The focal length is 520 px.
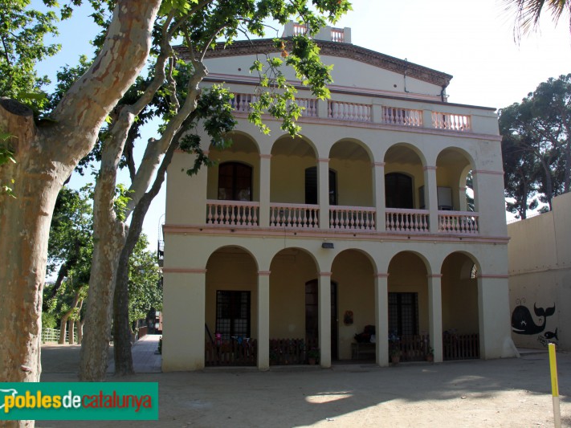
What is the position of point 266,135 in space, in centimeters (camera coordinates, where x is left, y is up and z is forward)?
(61, 250, 1635)

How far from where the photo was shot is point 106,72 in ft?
18.0

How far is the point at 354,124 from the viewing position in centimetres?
1705

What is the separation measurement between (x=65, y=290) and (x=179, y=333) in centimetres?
2175

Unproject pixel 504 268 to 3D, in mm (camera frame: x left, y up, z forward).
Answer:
(-7481, -1863, 17525)

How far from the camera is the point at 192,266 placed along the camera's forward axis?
15153mm

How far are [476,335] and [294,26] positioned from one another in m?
14.0

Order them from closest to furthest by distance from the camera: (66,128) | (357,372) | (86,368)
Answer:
1. (66,128)
2. (86,368)
3. (357,372)

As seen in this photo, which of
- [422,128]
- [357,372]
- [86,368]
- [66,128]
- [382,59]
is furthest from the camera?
[382,59]

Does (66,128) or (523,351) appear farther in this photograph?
(523,351)

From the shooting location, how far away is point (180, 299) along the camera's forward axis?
15.0 metres

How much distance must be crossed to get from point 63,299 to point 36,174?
149ft

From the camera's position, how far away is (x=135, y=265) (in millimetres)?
30110

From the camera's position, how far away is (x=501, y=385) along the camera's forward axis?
11886mm

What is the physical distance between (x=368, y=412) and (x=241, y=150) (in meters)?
11.0

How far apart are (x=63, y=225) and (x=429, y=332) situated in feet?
59.6

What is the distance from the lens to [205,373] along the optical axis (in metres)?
14.4

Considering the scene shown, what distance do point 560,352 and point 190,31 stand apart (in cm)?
1679

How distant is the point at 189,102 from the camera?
11187 mm

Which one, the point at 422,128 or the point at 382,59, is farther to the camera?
the point at 382,59

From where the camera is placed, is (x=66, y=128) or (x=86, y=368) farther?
(x=86, y=368)

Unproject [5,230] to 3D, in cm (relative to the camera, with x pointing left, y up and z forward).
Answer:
(259, -16, 478)

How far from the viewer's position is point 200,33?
40.9 ft
